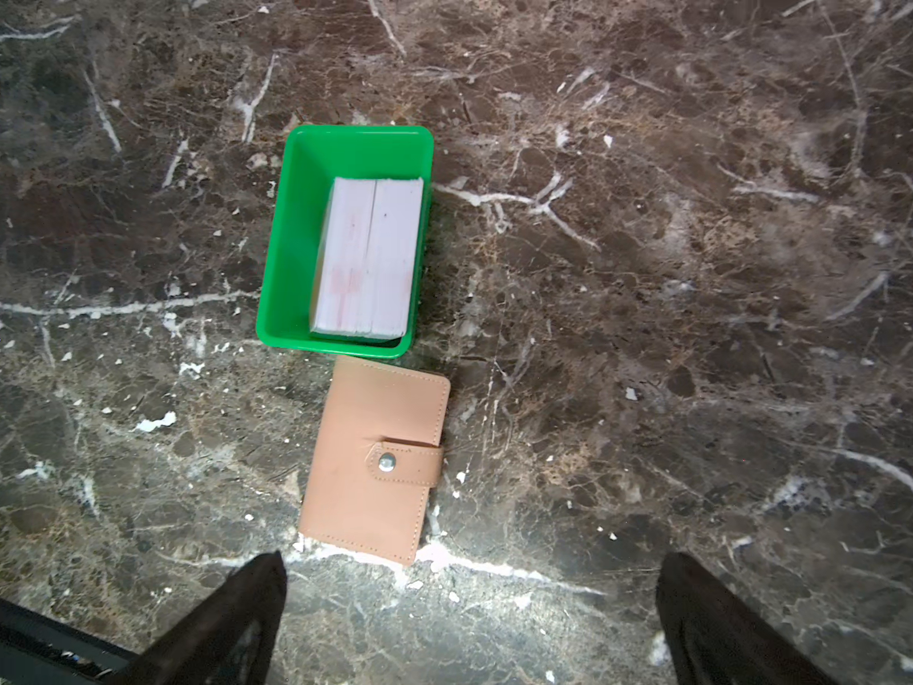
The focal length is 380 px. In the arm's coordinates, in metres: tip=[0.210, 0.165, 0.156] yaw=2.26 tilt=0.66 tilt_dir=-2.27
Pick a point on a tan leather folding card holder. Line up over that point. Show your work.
Tan leather folding card holder: pixel (375, 472)
Where the gripper would land: (501, 485)
Error right in the image ≈ -0.072 m
Error up in the image ≈ 0.009 m
Image right, in the arm's axes = (cos(yaw), sin(yaw)) = (cos(2.26), sin(2.26)) = (-0.636, 0.772)
Image up, in the arm's axes = (-sin(yaw), cos(yaw)) = (-0.772, -0.636)
Move = error right * image right + error up * image up = -0.072 * (-0.636, 0.772) + 0.009 * (-0.772, -0.636) = (0.039, -0.061) m
Target = tip + move = (0.210, 0.165) + (0.039, -0.061) = (0.249, 0.104) m
Length of the move = sqrt(0.039^2 + (-0.061)^2) = 0.072 m
Lined up to begin with (within 0.02 m)? 0.072 >= 0.02, so no
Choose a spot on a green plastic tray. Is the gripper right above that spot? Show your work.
Green plastic tray: pixel (326, 150)
Where the gripper would land: (501, 485)
Error right in the image ≈ -0.108 m
Error up in the image ≈ 0.195 m
Image right, in the arm's axes = (cos(yaw), sin(yaw)) = (cos(2.26), sin(2.26)) = (-0.636, 0.772)
Image up, in the arm's axes = (-sin(yaw), cos(yaw)) = (-0.772, -0.636)
Move = error right * image right + error up * image up = -0.108 * (-0.636, 0.772) + 0.195 * (-0.772, -0.636) = (-0.082, -0.207) m
Target = tip + move = (0.210, 0.165) + (-0.082, -0.207) = (0.128, -0.042) m
Length of the move = sqrt((-0.082)^2 + (-0.207)^2) = 0.223 m
Lined up (within 0.02 m)? 0.223 >= 0.02, so no
